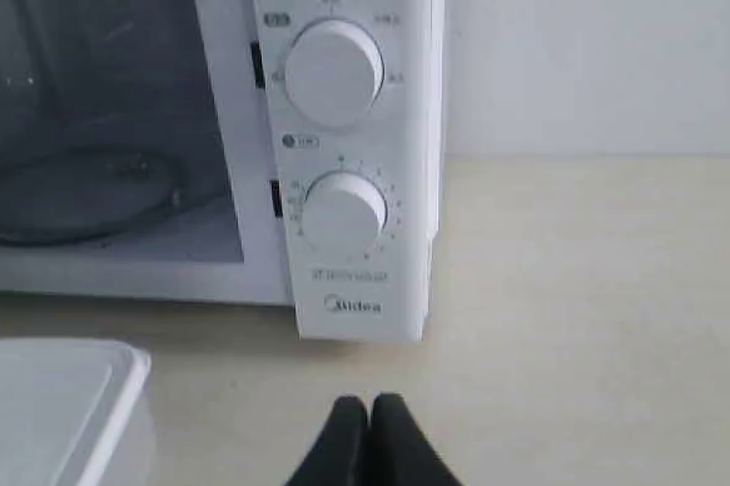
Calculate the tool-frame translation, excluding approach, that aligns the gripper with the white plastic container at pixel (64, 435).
Left by 14.3 cm, then down by 10.1 cm
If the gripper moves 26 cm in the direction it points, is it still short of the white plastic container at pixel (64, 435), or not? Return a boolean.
False
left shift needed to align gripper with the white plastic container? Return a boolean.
True
